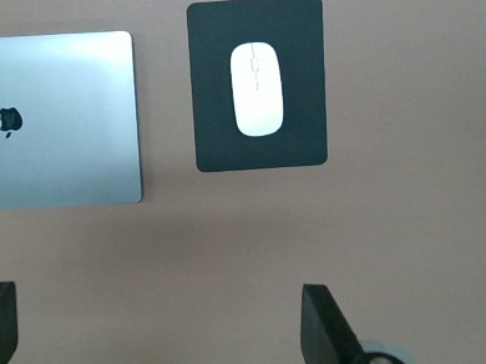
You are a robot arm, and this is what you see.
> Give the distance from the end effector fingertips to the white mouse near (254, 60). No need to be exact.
44 cm.
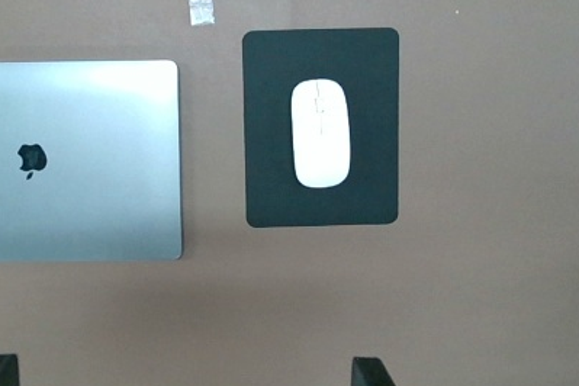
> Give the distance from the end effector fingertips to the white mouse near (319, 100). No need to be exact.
45 cm.
